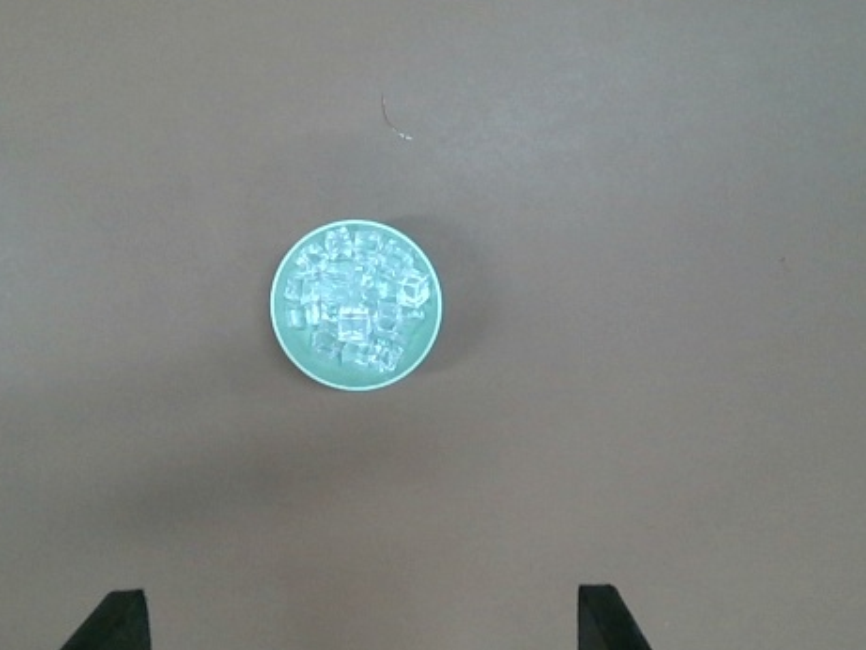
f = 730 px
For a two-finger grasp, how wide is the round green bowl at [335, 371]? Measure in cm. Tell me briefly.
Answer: About 13.6 cm.
